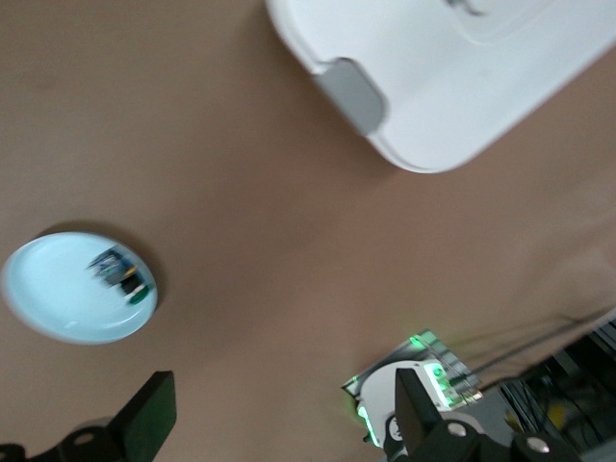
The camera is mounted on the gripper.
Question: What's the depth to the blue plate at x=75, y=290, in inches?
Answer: 20.5

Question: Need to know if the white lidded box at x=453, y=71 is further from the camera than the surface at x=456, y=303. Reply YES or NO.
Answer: NO.

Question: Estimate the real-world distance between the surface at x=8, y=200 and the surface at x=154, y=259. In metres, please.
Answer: 0.183

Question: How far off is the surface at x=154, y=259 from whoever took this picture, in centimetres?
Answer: 51.6

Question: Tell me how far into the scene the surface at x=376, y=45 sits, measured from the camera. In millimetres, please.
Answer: 278

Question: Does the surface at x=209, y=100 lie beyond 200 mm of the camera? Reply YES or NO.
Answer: YES.

